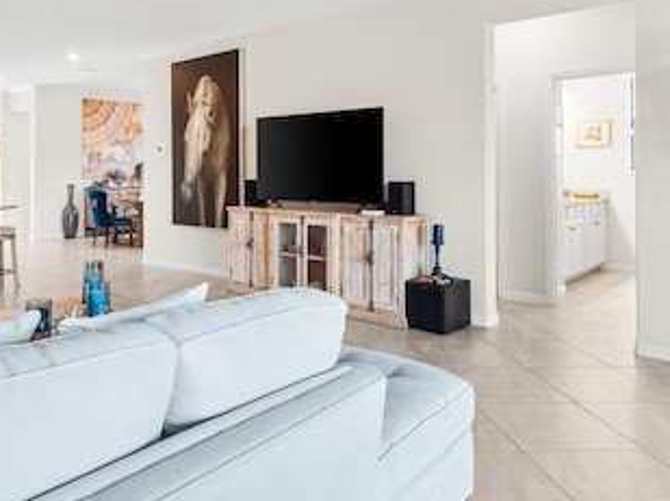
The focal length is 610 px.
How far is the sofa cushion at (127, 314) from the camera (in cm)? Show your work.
Endpoints: (58, 330), (209, 291)
True size: about 39.4 cm
Apparent size = sqrt((209 - 58)^2 + (330 - 291)^2) = 156 px
Depth = focal length * true size / apparent size = 610 * 39.4 / 156 = 154.1 cm
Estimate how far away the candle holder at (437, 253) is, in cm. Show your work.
Endpoints: (438, 222), (437, 276)
True size: about 41.1 cm
Apparent size = sqrt((438 - 437)^2 + (276 - 222)^2) = 54 px
Depth = focal length * true size / apparent size = 610 * 41.1 / 54 = 464.3 cm
